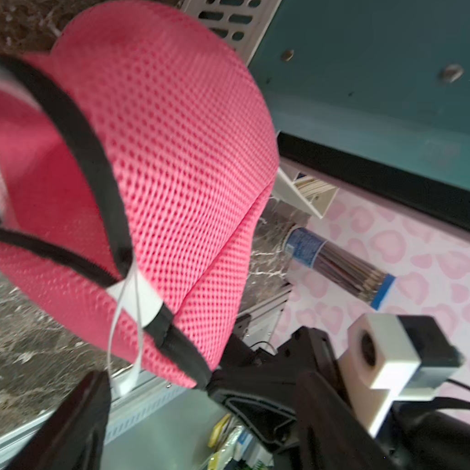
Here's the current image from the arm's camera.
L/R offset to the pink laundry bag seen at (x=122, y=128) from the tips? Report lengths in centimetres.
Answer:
left 2.6 cm
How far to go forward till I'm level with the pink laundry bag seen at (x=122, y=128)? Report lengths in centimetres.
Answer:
4.0 cm
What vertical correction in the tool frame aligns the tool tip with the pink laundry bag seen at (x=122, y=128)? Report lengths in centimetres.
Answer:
up 6.6 cm
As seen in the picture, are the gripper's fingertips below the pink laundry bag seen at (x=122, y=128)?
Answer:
yes
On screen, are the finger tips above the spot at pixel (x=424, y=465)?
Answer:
yes
